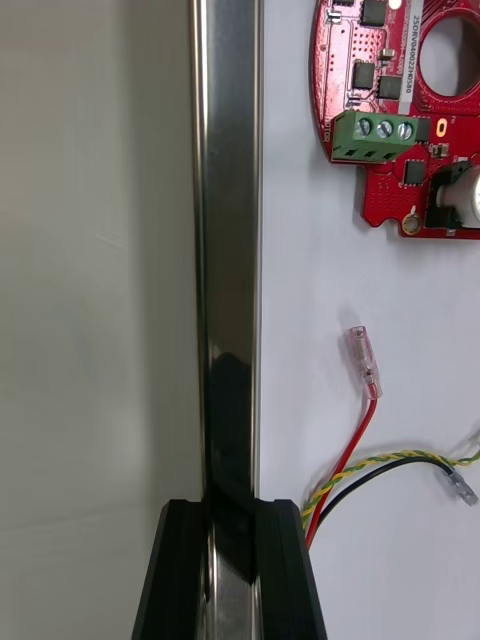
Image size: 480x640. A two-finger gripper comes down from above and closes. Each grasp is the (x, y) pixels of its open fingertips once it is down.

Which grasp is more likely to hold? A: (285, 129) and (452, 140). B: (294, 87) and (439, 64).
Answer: A

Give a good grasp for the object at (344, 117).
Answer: [[368, 191], [377, 74]]

